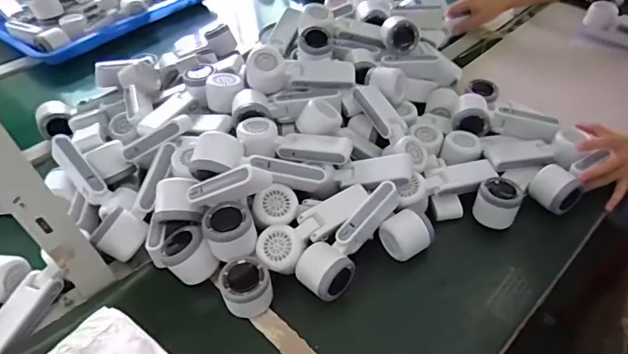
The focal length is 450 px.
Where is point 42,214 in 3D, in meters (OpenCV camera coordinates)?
(-0.280, 0.040, 0.485)

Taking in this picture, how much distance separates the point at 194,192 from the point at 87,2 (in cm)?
77.3

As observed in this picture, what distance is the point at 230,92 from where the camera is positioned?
68.9 cm

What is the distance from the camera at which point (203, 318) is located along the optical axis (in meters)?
0.551

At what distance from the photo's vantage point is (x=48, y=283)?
0.573m

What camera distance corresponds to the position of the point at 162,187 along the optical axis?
586 mm

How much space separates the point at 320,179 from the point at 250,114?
163mm

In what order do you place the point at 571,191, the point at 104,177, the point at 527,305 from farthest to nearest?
the point at 104,177 > the point at 571,191 > the point at 527,305

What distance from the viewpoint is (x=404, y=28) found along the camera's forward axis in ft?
2.455

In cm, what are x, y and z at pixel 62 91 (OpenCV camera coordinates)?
(-60.7, -20.6, 114.4)

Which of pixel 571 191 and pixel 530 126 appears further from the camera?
pixel 530 126

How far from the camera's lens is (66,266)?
53.0 cm

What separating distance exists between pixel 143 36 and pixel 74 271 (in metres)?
0.772

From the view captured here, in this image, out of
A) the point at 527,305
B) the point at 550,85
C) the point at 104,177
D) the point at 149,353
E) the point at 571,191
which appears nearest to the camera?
the point at 149,353

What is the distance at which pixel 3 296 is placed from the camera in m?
0.573

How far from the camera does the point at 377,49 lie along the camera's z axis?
79.9 centimetres

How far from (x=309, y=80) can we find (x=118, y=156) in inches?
12.00

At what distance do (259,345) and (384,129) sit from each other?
34.6cm

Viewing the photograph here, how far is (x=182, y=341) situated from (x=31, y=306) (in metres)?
0.186

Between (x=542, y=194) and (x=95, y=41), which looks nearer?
(x=542, y=194)

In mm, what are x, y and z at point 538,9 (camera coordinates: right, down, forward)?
(506, -377, 984)

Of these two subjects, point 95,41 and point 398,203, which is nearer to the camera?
point 398,203

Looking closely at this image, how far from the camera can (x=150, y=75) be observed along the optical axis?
801mm
